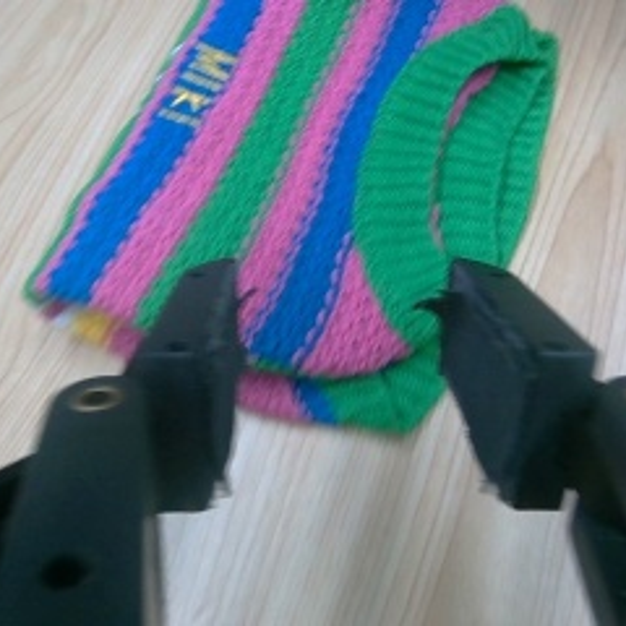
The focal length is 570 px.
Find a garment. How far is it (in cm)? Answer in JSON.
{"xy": [324, 155], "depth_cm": 17.5}
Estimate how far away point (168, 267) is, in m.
0.165
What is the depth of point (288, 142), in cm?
17.7
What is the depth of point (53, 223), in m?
0.210
